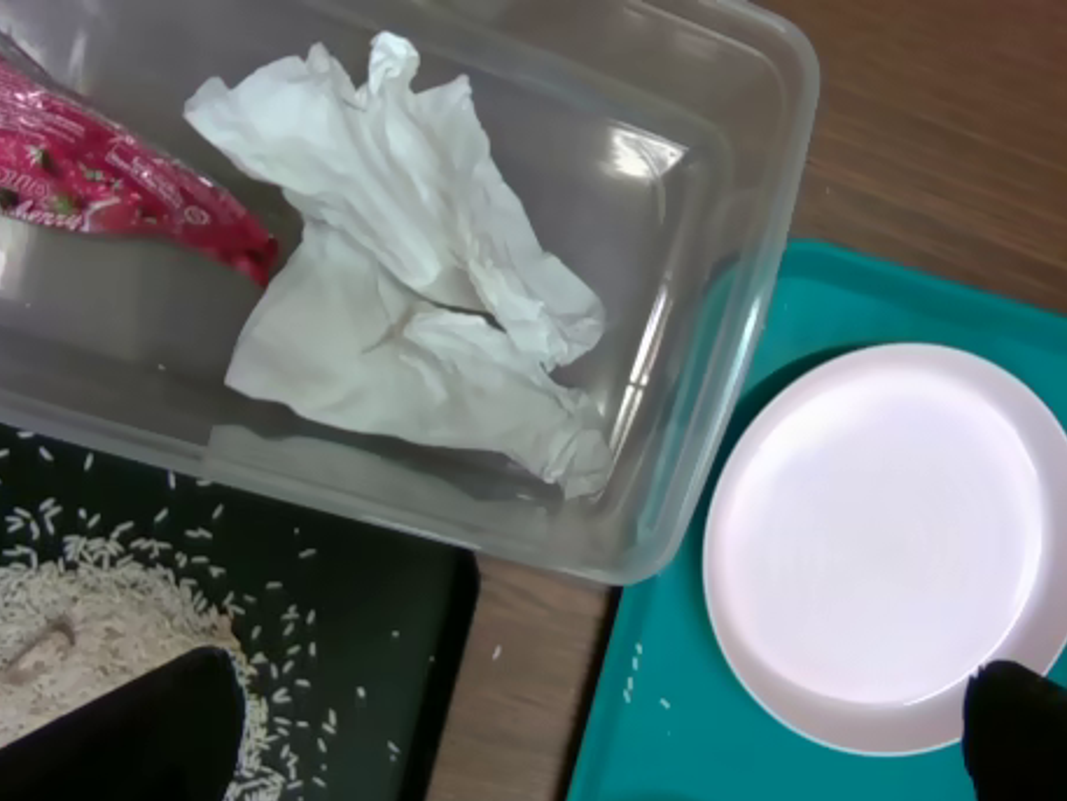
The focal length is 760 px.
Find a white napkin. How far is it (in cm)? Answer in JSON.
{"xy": [407, 258], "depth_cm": 28.0}
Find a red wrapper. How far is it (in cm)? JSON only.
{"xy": [47, 162], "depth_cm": 27.7}
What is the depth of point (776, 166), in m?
0.24
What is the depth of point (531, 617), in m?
0.34
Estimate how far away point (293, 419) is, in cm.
30.5
